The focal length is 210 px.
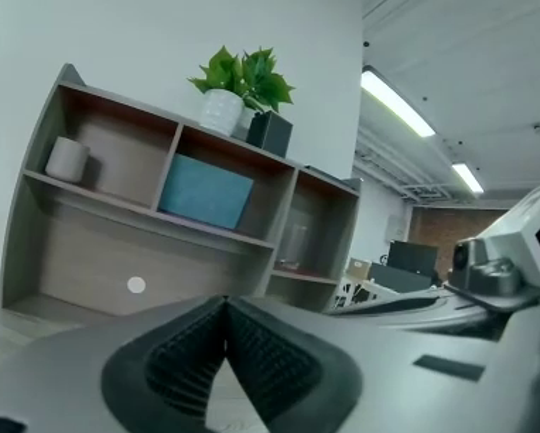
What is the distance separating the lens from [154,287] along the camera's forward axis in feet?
1.749

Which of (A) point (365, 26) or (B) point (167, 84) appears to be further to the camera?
(A) point (365, 26)

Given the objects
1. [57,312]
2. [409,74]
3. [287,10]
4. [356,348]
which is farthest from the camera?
[409,74]

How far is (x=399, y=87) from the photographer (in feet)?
6.611

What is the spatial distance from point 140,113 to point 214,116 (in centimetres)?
17.2

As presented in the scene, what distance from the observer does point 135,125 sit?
461 millimetres

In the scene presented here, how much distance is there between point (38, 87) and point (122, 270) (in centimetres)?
59.9

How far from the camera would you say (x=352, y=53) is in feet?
2.691

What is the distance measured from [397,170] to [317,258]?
13.990ft

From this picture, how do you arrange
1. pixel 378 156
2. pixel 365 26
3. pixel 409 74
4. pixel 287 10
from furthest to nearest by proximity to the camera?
pixel 378 156 → pixel 409 74 → pixel 365 26 → pixel 287 10

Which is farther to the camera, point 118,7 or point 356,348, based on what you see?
point 118,7

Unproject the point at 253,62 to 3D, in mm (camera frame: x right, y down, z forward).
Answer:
(-25, -371, 441)

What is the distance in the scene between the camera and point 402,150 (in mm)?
3346

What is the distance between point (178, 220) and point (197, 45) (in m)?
0.547

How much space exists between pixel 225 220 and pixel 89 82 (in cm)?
55.5

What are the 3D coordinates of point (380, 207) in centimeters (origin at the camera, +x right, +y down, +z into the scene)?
(250.1, -16.8, 471.4)

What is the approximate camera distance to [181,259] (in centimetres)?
56.0

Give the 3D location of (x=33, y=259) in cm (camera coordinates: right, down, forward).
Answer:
(-59.7, 13.6, 34.3)

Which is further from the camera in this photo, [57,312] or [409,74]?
[409,74]

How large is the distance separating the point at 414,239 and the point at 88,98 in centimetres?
626.0

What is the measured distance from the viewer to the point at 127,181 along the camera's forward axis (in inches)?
18.69

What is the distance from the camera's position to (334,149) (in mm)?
776

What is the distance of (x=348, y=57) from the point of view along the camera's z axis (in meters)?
0.805
